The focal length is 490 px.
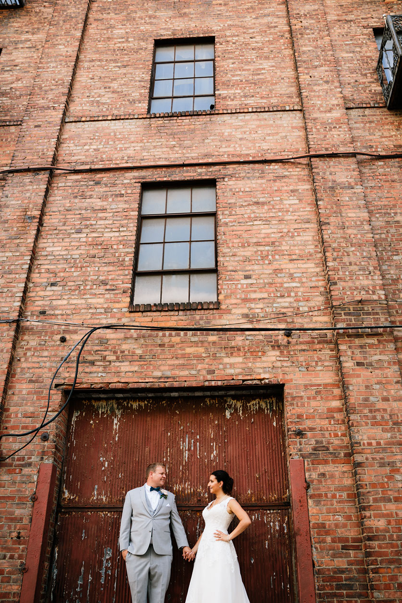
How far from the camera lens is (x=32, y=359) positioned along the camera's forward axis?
6.10 metres

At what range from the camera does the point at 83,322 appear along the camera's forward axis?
6.33 m

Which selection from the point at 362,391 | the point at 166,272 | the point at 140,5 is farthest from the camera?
the point at 140,5

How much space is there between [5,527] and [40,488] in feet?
1.69

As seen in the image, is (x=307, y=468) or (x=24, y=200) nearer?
(x=307, y=468)

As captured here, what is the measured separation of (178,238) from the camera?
7127 millimetres

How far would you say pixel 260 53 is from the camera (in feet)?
28.3

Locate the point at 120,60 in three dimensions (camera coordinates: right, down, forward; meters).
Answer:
(-1.42, -4.27, 8.81)

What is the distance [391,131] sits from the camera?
7.63m

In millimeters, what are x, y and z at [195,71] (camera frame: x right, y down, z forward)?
(-91, -4122, 8859)

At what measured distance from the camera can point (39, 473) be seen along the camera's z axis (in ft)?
17.9

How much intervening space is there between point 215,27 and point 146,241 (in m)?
4.76

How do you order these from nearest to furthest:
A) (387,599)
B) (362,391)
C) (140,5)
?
(387,599)
(362,391)
(140,5)

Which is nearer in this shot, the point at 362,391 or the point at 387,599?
the point at 387,599

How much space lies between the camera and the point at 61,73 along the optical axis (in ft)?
27.9

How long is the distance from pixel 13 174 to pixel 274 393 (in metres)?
5.08

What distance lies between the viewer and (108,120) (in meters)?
8.05

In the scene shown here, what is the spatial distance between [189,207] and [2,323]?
10.1 feet

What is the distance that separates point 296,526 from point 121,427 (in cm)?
231

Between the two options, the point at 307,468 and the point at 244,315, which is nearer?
the point at 307,468

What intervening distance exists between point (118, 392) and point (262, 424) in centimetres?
178

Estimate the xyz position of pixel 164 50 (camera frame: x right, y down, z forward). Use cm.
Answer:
(-67, -463, 915)

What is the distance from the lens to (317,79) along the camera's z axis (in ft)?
26.3
